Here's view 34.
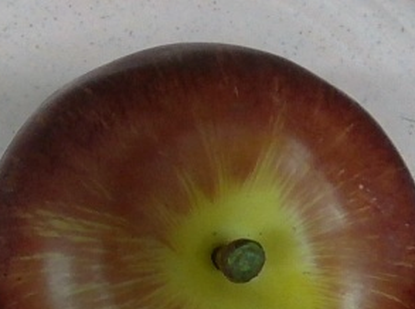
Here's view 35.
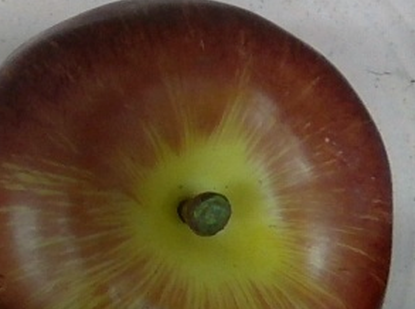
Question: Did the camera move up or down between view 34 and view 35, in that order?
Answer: Down.

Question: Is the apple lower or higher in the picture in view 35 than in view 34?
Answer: Higher.

